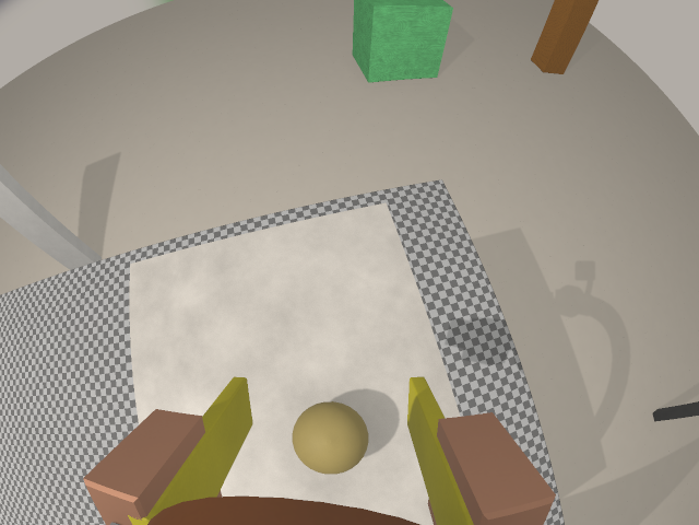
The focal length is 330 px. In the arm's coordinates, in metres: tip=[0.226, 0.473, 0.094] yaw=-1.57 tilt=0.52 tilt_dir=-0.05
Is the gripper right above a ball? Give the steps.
Ball: pixel (330, 438)
Going straight down, the gripper lands at: (335, 406)
Gap right in the picture ≈ -0.003 m
Gap up in the picture ≈ -0.026 m
Picture right, in the arm's axes = (cos(yaw), sin(yaw)) = (cos(-1.57), sin(-1.57)) = (0.001, -1.000)
Picture up, in the arm's axes = (-sin(yaw), cos(yaw)) = (1.000, 0.001)
Move = gap right * picture right + gap up * picture up = -0.003 * (0.001, -1.000) + (-0.026) * (1.000, 0.001) = (-0.026, 0.003) m
Goal = tip + move = (0.226, 0.473) + (-0.026, 0.003) = (0.200, 0.476) m
Distance to move = sqrt((-0.026)^2 + 0.003^2) = 0.026 m
Lined up (within 0.02 m)? 0.026 >= 0.02, so no
